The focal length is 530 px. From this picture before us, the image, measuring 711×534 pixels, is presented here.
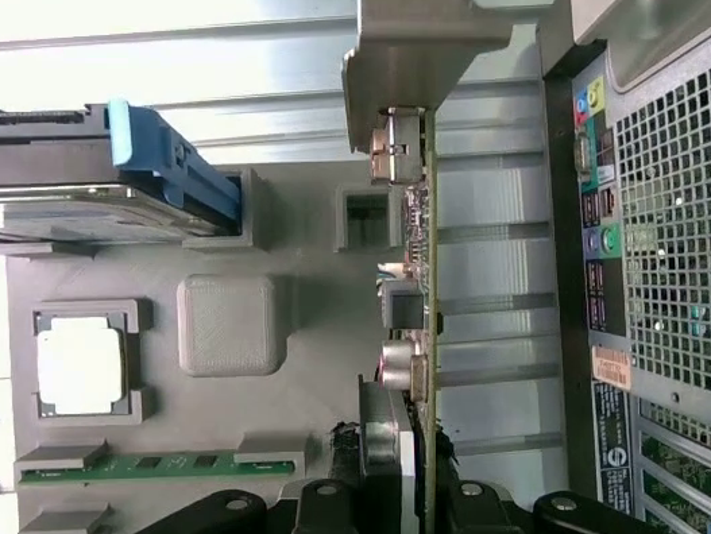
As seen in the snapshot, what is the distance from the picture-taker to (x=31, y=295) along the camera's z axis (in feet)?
0.935

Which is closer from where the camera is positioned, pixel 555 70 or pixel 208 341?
pixel 208 341

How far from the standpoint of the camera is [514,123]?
29.7 cm

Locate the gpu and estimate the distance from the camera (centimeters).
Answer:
(418, 300), 12.9 centimeters

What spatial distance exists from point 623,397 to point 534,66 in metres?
0.187

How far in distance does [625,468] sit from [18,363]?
331 mm

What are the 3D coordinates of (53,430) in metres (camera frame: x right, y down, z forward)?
(-0.162, 0.088, 0.282)

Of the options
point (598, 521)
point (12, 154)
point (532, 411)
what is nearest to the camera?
point (598, 521)

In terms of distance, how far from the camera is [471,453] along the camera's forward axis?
0.292 m

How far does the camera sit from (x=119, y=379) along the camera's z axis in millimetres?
271

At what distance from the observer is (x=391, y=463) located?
116 millimetres

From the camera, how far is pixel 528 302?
295 mm

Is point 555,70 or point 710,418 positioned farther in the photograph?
point 555,70

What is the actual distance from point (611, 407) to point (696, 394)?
0.294 ft

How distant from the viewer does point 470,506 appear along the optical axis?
3.96 inches

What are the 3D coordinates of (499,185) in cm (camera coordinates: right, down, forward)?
(8.0, -4.5, 29.6)

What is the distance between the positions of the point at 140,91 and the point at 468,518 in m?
0.284

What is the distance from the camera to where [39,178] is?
13.8 cm
